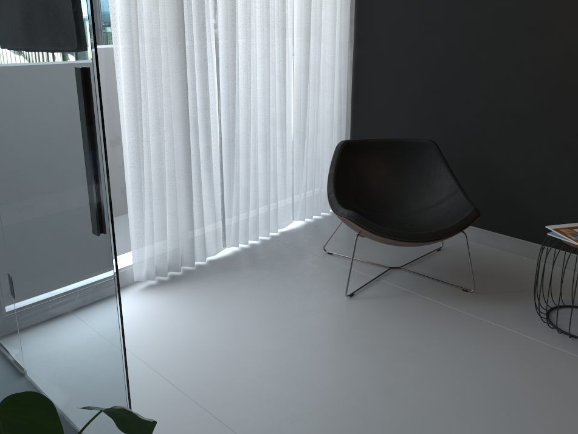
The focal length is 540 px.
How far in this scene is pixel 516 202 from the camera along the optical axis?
3217 millimetres

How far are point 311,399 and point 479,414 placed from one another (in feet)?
2.02

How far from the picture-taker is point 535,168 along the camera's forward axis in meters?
3.08

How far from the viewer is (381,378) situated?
2.21 meters

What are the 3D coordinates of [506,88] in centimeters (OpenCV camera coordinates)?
(127, -75, 307)

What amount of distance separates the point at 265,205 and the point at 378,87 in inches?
45.4

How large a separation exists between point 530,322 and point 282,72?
1.94m

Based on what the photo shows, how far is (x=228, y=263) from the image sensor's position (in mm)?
3190

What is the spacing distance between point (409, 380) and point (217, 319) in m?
0.94

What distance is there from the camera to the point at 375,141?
127 inches

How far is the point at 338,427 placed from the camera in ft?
6.44

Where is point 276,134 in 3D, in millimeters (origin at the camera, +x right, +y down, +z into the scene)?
(-80, -522, 3357)

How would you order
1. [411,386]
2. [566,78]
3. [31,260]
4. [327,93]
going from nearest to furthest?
[31,260], [411,386], [566,78], [327,93]

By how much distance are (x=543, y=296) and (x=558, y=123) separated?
962 mm

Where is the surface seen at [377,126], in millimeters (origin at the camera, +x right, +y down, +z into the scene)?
(630, -638, 3764)

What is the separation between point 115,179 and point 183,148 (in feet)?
1.27

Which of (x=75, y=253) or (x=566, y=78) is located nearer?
(x=75, y=253)

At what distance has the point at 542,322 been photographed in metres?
2.59

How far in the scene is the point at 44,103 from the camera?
1.20 metres

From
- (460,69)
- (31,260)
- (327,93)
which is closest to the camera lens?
(31,260)

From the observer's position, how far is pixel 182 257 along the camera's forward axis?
3117mm

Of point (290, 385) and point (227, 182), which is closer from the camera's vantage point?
point (290, 385)

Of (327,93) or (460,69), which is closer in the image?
(460,69)
